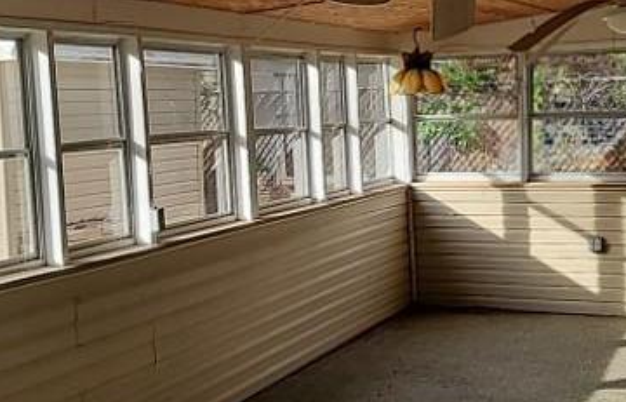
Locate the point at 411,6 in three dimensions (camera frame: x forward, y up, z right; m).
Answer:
(5.40, 1.21, 0.61)

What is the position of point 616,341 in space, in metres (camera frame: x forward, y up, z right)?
(5.73, -0.93, 2.00)

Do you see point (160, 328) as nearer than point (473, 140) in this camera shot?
Yes

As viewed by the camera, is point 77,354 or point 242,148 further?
point 242,148

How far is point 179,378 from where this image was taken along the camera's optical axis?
174 inches

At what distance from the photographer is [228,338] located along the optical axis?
188 inches

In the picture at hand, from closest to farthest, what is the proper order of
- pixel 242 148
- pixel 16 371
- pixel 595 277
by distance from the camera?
1. pixel 16 371
2. pixel 242 148
3. pixel 595 277

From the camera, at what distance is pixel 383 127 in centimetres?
705

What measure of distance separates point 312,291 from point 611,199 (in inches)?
93.7

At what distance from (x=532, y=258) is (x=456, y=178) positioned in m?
0.89

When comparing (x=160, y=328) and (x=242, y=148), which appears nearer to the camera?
(x=160, y=328)

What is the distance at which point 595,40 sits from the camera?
6.28 meters

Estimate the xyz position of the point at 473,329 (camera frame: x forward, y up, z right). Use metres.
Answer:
(6.23, -0.92, 1.15)

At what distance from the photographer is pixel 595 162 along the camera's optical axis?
257 inches

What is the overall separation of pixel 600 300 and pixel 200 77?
349 cm

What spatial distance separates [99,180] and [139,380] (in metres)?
0.96

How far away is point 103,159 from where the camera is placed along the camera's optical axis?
4213mm

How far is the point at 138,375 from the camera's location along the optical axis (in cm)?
415

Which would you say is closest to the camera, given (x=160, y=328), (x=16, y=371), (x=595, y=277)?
(x=16, y=371)

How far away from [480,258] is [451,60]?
159 cm

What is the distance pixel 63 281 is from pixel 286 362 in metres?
1.91

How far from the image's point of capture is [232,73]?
16.5 feet

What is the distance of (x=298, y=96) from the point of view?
19.0ft
